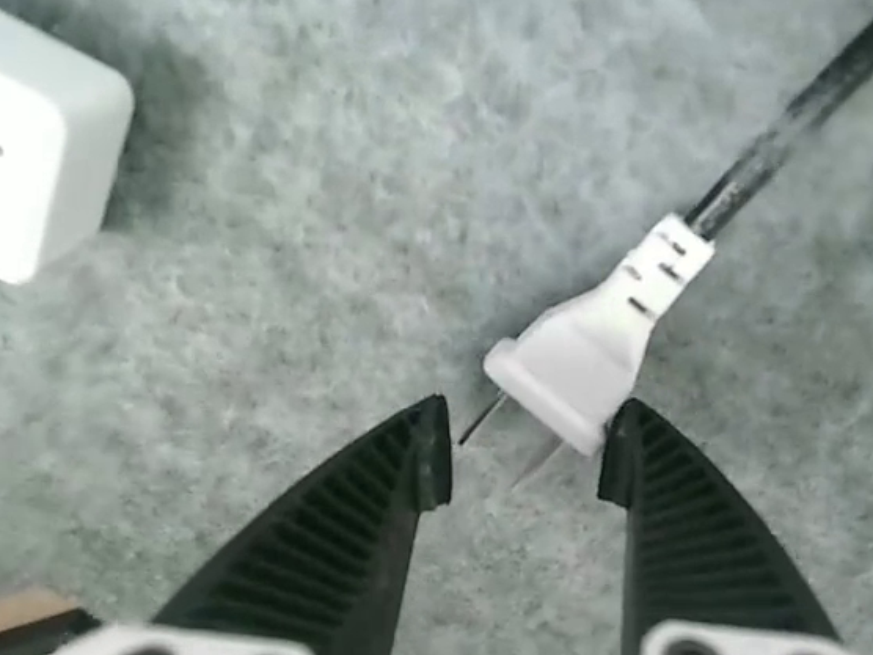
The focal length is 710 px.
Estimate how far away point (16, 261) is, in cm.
9.9
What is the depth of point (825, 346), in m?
0.126
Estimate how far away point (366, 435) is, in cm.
11.1
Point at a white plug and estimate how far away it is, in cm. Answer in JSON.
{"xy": [569, 369], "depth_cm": 11.5}
